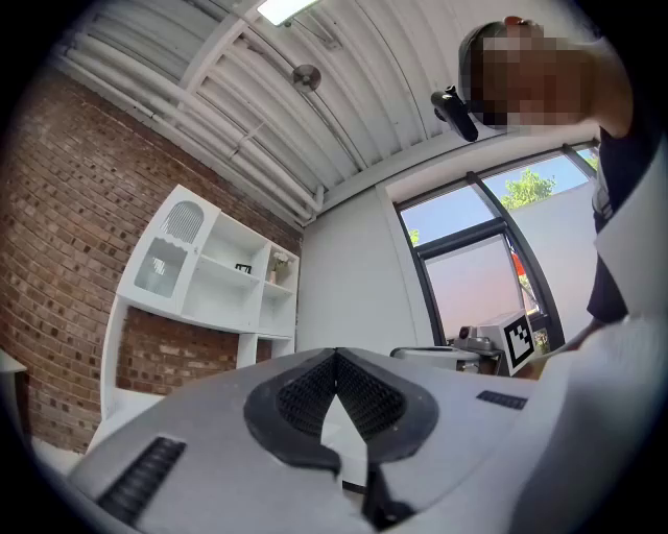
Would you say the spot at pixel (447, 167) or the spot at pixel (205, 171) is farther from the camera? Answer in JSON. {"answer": "spot at pixel (447, 167)"}
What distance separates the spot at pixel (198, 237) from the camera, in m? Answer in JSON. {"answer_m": 0.7}
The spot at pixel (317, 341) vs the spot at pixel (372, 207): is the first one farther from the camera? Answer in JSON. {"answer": false}
